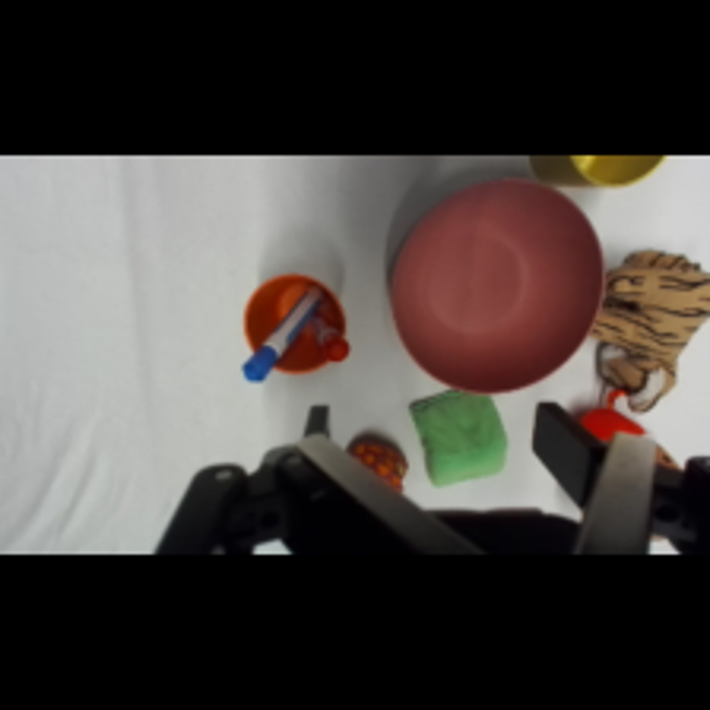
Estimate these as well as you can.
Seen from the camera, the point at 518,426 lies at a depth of 41.6 cm.
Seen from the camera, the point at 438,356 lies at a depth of 35.9 cm.
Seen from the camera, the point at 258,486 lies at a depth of 10.4 cm.
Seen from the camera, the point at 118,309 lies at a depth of 37.2 cm.
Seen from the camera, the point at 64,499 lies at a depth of 42.4 cm.
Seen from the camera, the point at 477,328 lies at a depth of 38.2 cm.
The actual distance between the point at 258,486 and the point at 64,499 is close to 45.3 cm.
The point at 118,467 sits 41.6 cm from the camera.
